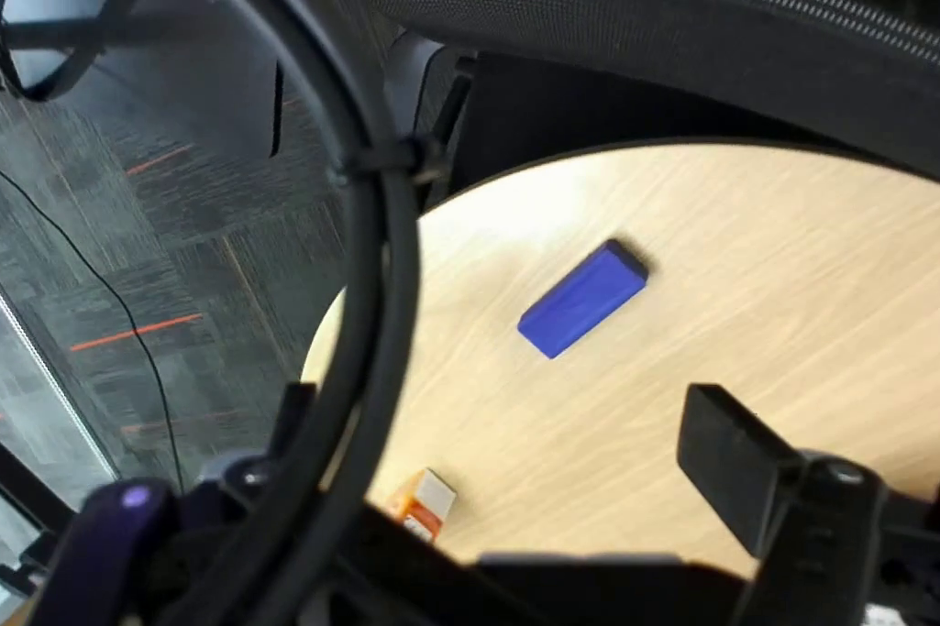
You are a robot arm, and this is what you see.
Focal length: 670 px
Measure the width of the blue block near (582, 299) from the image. 54 millimeters.
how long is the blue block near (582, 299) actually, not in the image 126 millimeters.
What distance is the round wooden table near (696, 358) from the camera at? 643 millimeters.
